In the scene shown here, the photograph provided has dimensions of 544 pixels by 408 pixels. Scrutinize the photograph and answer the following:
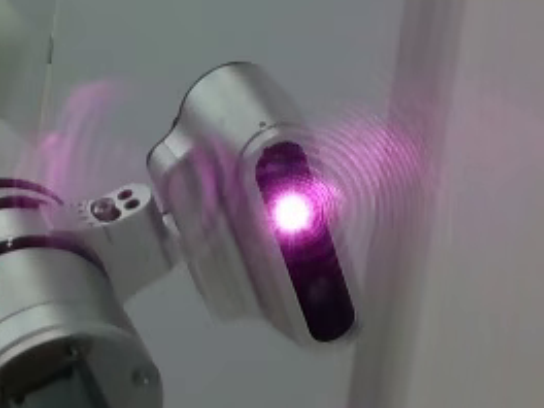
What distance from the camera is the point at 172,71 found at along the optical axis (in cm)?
141.6

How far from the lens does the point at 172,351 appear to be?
143.5 cm

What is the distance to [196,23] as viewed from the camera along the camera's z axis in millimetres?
1409

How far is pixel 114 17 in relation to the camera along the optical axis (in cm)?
141.1

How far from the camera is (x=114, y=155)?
142.8 cm

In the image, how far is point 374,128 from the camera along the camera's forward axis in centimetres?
142.3

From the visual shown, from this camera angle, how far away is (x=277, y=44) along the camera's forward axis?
4.627 feet

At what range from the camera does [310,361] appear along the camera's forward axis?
1434 mm
